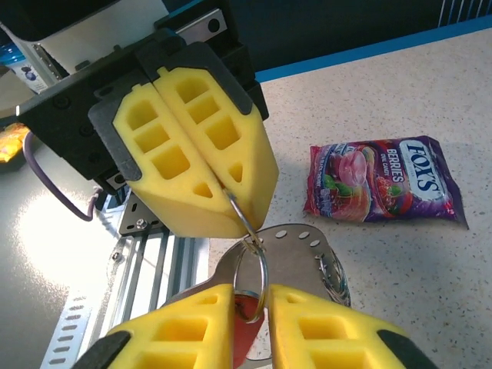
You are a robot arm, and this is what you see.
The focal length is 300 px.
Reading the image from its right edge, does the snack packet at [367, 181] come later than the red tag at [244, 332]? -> no
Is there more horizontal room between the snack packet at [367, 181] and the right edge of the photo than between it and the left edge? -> no
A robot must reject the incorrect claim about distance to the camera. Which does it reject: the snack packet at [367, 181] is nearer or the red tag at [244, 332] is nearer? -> the snack packet is nearer
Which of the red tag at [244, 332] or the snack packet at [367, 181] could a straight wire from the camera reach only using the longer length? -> the snack packet
